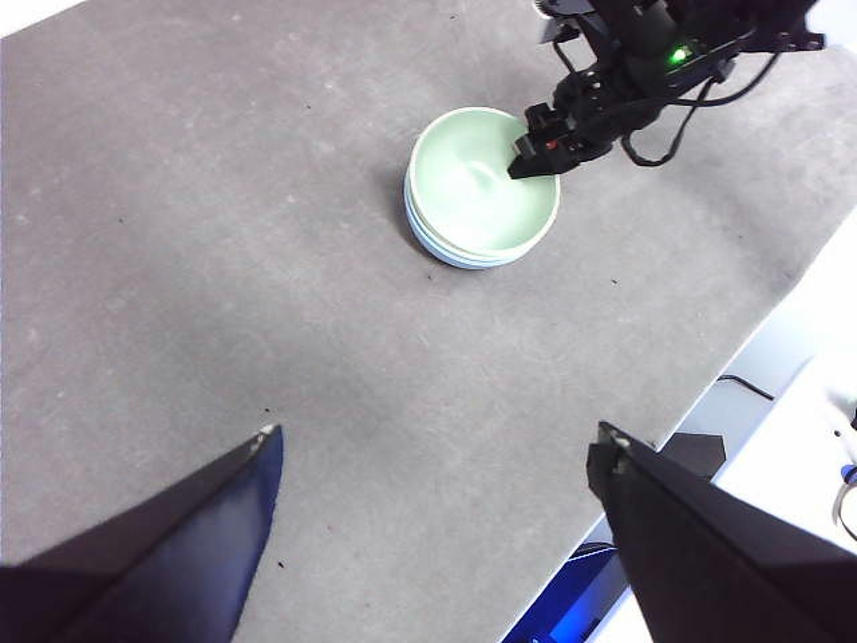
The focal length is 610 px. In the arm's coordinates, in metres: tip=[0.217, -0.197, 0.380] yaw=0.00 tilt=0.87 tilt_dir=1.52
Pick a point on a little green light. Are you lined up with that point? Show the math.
Little green light: pixel (680, 55)
Where the gripper would land if it went straight down: (406, 602)
Error right in the image ≈ 0.175 m
Error up in the image ≈ 0.324 m
Image right, in the arm's axes = (cos(yaw), sin(yaw)) = (cos(0.00), sin(0.00)) = (1.000, 0.000)
Image up, in the arm's axes = (-sin(yaw), cos(yaw)) = (0.000, 1.000)
Move = error right × image right + error up × image up = 0.175 × (1.000, 0.000) + 0.324 × (0.000, 1.000) = (0.175, 0.324) m
Target = tip + move = (0.217, -0.197) + (0.175, 0.324) = (0.392, 0.127) m
Distance to move = √(0.175² + 0.324²) = 0.368 m
Lined up (within 0.02 m)? 0.368 ≥ 0.02, so no
